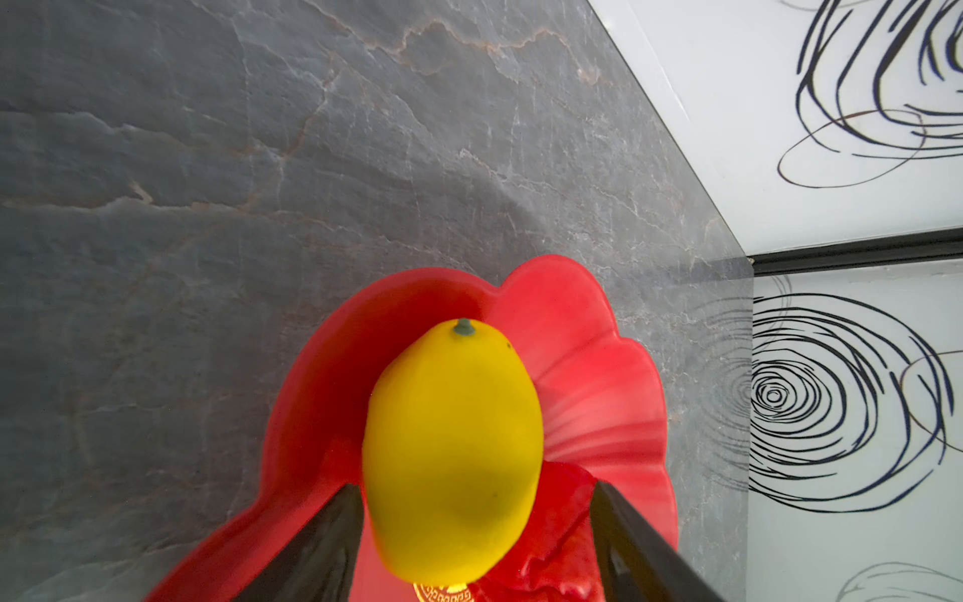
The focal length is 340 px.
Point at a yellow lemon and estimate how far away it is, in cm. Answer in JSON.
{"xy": [453, 446], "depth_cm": 8.8}
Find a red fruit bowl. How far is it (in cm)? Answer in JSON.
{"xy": [593, 372], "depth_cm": 19.2}
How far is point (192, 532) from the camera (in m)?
0.10
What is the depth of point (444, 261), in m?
0.17
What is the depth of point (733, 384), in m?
0.47
